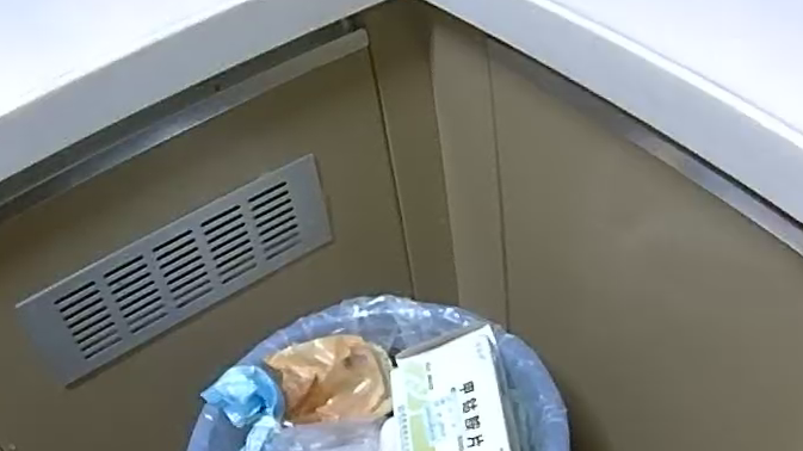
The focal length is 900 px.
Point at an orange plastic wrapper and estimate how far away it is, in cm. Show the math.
Pixel: (332, 378)
Edges: (278, 381), (389, 374)
Apparent size = sqrt((389 - 278)^2 + (381 - 374)^2) = 111 px
Actual size ≈ 7.6 cm
Depth = focal length * actual size / apparent size = 900 * 7.6 / 111 = 61.6 cm
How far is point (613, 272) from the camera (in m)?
0.53
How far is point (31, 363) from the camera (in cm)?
59.8
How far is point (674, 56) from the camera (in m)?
0.37
